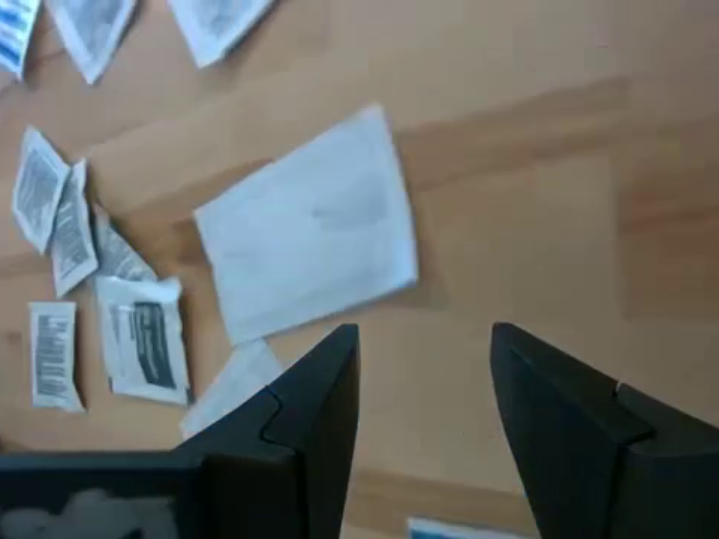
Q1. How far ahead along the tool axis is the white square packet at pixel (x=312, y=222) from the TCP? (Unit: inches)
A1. Still 1.9 in.

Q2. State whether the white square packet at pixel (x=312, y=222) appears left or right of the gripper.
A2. Easy: left.

